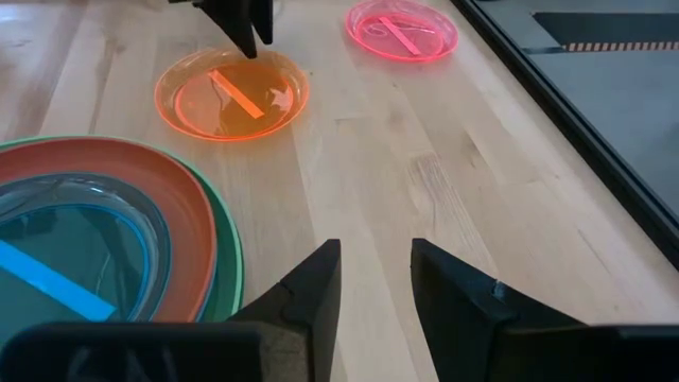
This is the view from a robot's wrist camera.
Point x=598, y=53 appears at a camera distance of 2.24 m.
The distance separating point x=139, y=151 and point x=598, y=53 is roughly 2.85 m.
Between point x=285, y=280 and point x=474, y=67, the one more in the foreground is point x=285, y=280.
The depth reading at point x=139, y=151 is 0.25 m.
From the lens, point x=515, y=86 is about 0.44 m away.
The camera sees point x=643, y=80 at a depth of 2.09 m.
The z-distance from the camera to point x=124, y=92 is 0.36 m.
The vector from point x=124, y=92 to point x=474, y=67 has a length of 0.42 m.
